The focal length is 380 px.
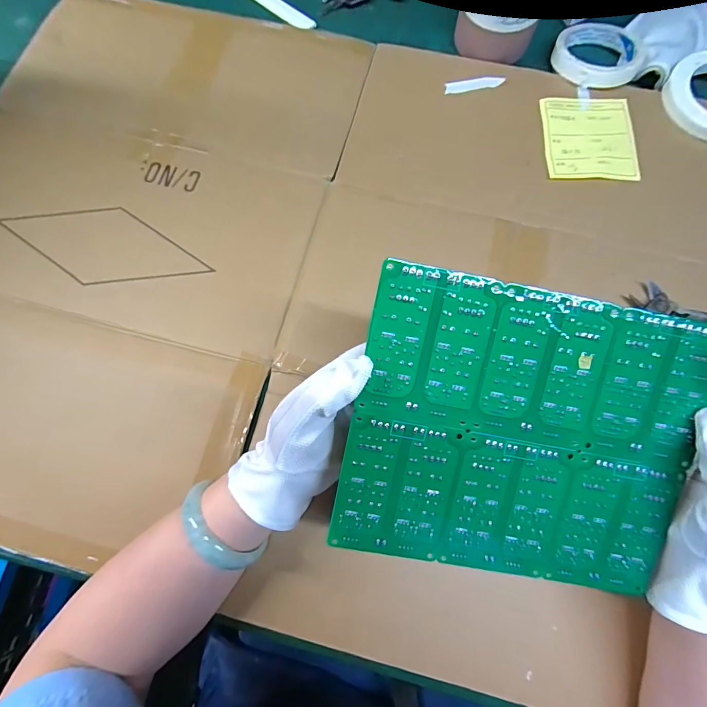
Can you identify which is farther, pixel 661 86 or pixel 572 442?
pixel 661 86

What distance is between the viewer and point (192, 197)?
0.400 meters

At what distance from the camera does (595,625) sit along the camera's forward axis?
284 mm

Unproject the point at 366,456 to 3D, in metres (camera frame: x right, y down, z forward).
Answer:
(0.008, 0.063, 0.224)

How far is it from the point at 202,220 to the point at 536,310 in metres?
0.331

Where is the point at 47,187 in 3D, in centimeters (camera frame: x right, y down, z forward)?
(-31.6, -17.0, 40.0)

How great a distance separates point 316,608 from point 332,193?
0.387 m

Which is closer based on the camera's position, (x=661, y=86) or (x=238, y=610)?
(x=238, y=610)

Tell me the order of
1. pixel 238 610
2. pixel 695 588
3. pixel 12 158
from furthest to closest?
pixel 12 158
pixel 238 610
pixel 695 588

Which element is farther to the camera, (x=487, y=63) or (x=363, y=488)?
(x=487, y=63)

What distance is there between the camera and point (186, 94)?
43.5 cm

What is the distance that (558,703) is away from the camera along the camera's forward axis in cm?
26.7

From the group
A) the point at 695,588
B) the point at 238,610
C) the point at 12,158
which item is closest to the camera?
the point at 695,588

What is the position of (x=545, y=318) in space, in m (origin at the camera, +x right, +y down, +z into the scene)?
(0.109, -0.020, 0.215)

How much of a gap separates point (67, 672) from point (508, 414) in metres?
0.316

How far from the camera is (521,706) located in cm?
27.2

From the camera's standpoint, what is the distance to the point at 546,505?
0.229 metres

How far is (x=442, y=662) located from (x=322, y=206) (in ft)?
1.387

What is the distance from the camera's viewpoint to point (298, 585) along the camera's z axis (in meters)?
0.298

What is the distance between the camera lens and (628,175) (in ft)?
1.292

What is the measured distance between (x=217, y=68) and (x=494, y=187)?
343mm

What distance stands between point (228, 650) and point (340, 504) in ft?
1.150

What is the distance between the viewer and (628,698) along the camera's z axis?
0.886 feet
